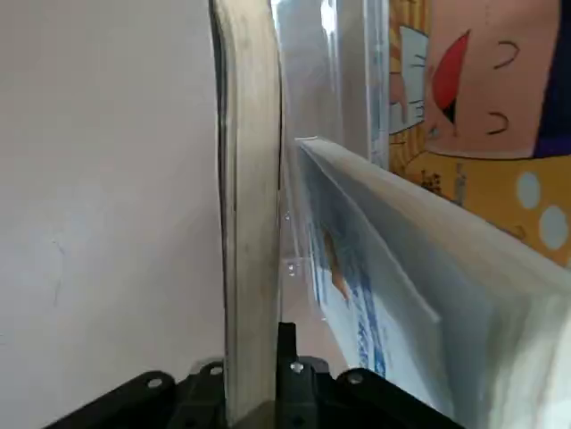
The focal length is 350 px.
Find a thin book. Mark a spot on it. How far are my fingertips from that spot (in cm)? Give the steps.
Where the fingertips would meet: at (267, 337), depth ≈ 15.6 cm
Thin book: at (251, 224), depth ≈ 8.4 cm
Forward = object depth − fingertip depth = 8.4 − 15.6 = -7.2 cm
Right of the fingertips ≈ 0.0 cm
Down from the fingertips ≈ -5.2 cm
Total distance = √(forward² + right² + down²) = √((-7.2)² + 0.0² + (-5.2)²) = 8.9 cm
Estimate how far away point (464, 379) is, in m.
0.12
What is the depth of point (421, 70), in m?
0.15
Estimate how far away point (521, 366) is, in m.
0.10
